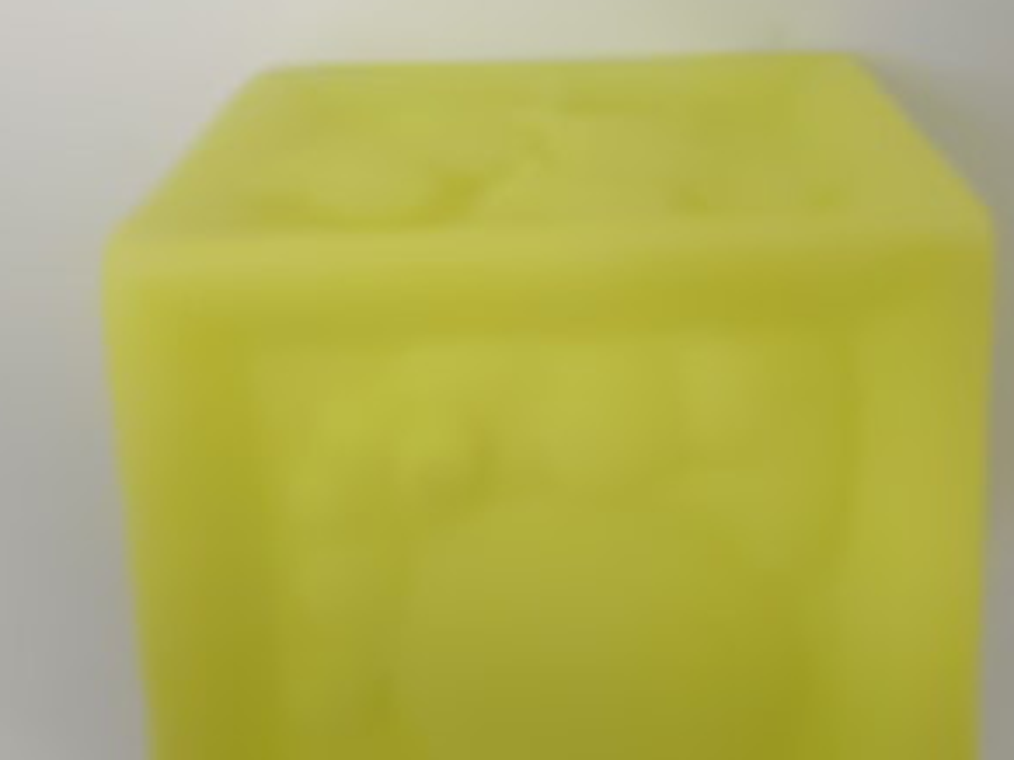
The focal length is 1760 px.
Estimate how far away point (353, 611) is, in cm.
11.4
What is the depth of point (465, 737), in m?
0.117
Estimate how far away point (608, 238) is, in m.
0.108
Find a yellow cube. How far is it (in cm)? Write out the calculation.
Location: (552, 392)
Endpoints: (129, 528), (979, 519)
Span in pixels = √((979 − 129)² + (528 − 519)²) = 850 px
Physical span ≈ 5.4 cm
Depth = focal length × physical span / span in pixels = 1760 × 5.4 / 850 = 11.2 cm
